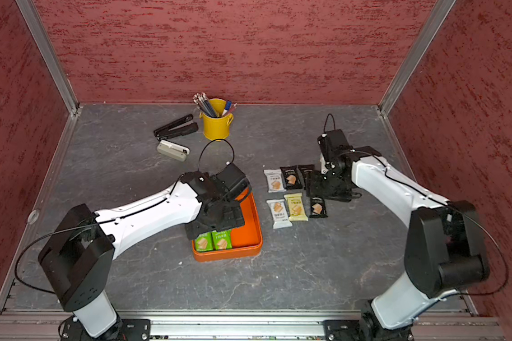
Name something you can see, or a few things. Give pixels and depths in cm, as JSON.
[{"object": "white cookie packet front", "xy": [278, 211], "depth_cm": 94.7}, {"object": "black stapler", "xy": [186, 124], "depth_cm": 114.2}, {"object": "pens in cup", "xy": [200, 99], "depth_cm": 101.3}, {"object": "yellow pen cup", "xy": [216, 127], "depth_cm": 109.9}]
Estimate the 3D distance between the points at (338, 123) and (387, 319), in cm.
69.7
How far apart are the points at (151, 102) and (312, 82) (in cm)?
61.2
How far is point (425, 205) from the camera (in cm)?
50.0
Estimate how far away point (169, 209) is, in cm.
54.0
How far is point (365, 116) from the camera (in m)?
1.211
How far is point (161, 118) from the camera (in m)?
1.197
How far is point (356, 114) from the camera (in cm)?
121.5
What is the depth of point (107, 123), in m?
1.189
